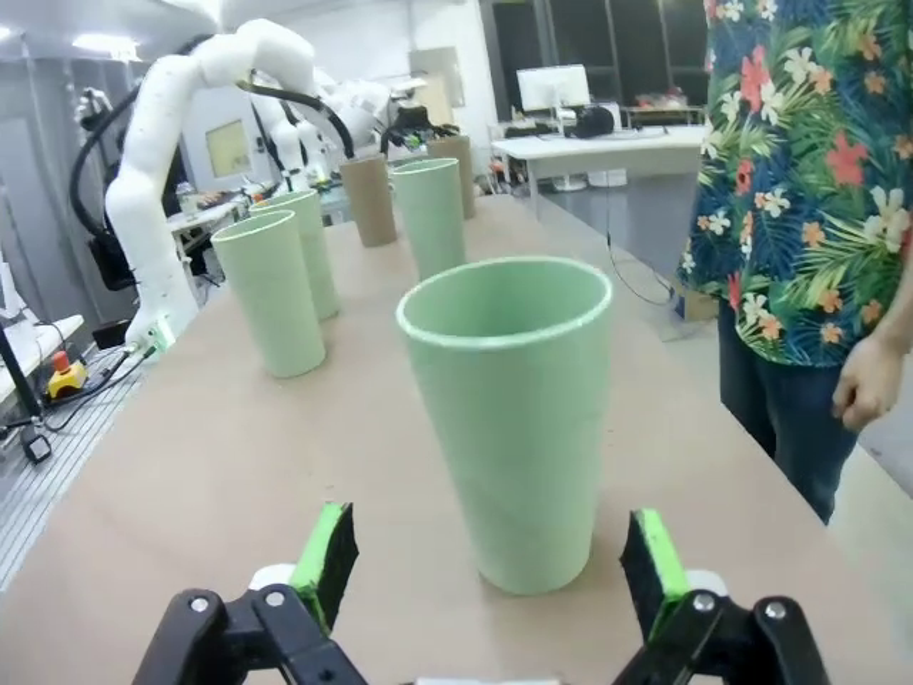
depth of the tan-brown cup @ [365, 181]

0.852 meters

What's the distance to the mint cup @ [430, 191] from the camera position?

0.594 meters

Jaw opening for the green cup @ [480, 378]?

0.072 meters

